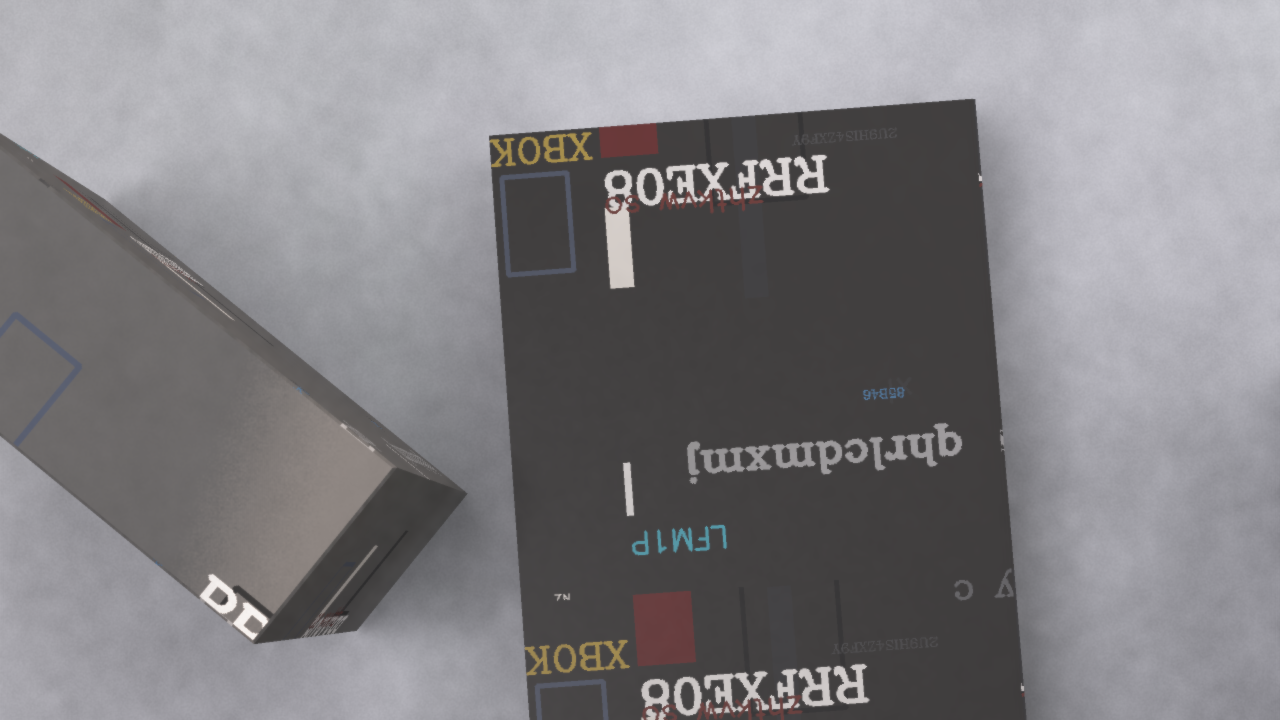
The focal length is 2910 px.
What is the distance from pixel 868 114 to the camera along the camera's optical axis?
3.060ft

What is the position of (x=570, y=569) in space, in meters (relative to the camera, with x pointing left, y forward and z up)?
(0.022, 0.924, -0.067)

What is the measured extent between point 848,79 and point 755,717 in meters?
0.215

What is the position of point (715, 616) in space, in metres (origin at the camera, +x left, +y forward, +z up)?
(-0.024, 0.922, -0.081)

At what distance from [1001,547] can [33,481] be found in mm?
319

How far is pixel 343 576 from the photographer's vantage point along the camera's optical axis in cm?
81.2

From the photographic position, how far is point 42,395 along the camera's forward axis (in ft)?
2.455

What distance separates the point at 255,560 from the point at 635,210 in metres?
0.234

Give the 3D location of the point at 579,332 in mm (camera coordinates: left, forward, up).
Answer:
(19, 930, 9)

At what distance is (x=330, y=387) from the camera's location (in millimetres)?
918

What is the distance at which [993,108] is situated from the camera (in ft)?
3.167

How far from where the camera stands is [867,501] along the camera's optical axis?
0.923 meters

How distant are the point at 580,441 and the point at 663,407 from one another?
1.13 inches

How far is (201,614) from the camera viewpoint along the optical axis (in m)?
0.959

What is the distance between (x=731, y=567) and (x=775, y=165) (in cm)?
12.9

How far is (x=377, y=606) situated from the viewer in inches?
37.71

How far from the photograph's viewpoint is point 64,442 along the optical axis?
747 mm

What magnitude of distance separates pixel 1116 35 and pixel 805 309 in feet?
0.475
